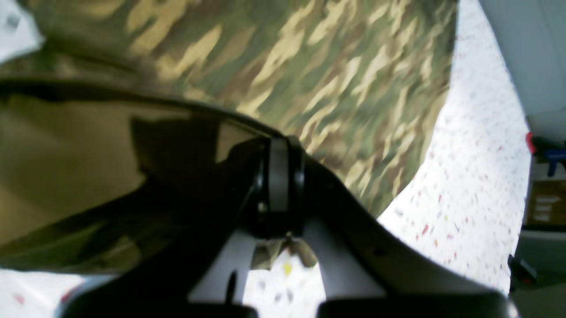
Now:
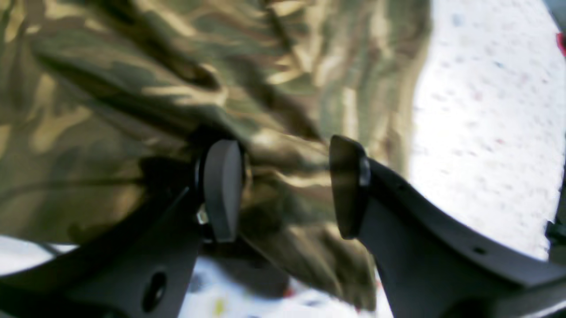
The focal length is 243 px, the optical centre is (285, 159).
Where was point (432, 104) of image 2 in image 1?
[457, 137]
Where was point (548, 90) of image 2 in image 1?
[512, 166]
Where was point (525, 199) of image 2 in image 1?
[495, 228]
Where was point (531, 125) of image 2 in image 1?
[502, 181]
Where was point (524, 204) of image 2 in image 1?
[494, 231]
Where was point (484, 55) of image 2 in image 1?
[483, 126]
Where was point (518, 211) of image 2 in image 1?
[491, 233]
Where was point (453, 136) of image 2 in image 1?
[465, 161]
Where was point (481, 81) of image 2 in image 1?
[480, 139]
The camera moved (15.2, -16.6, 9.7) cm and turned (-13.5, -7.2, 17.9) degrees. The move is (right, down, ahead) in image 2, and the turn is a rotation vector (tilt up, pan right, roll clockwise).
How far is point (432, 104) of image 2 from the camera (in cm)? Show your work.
Same point in image 1: (457, 137)
Lens distortion: small
With the camera's turn undone = (457, 137) rotated by (13.5, 7.2, -17.9) degrees = (496, 3)
Shift in y = 3 − 104 = -101 px
Pixels from centre = 3 − 159 = -156 px
Depth = (focal length × move down − pixels from centre × move ahead) ÷ shift = (243 × (-16.6) − (-156) × 9.7) ÷ (-101) = (-4033.8 − (-1513.2)) ÷ (-101) = -2520.6 ÷ (-101) = 25.0 cm
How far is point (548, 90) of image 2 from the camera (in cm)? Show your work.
Same point in image 1: (512, 166)
Lens distortion: too large to triangulate
Estimated depth ≈ 34.4 cm
